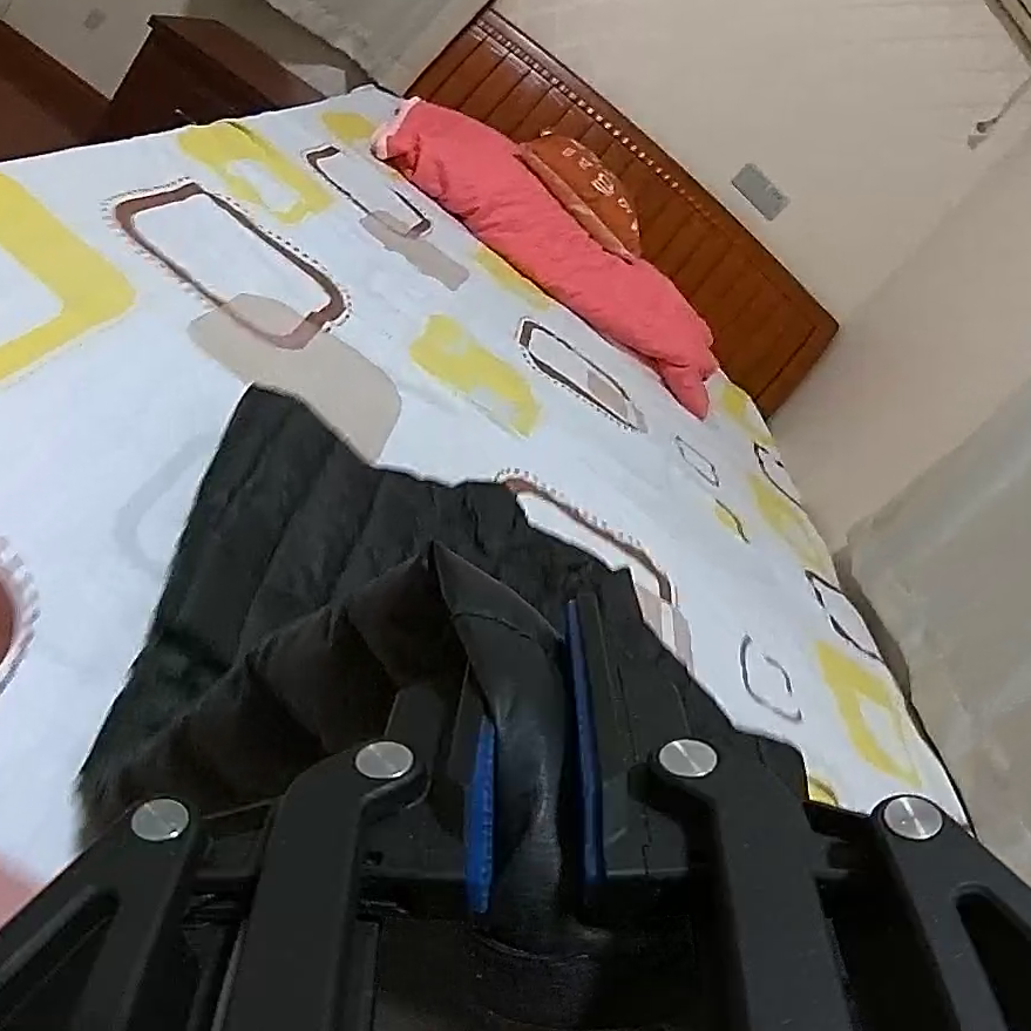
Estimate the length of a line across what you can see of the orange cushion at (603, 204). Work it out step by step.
Real span ≈ 33.2 cm
Opposite edges: (540, 137), (641, 245)
Span in pixels = √((641 - 540)² + (245 - 137)²) = 148 px
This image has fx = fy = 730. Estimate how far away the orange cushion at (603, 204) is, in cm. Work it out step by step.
Distance = focal length · real span / span in pixels = 730 · 33.2 / 148 = 163.8 cm
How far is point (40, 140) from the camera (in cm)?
155.0
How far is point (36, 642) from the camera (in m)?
0.273
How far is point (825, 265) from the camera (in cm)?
203.3
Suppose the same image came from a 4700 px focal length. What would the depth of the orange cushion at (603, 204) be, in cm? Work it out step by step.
Distance = focal length · real span / span in pixels = 4700 · 33.2 / 148 = 1054.3 cm
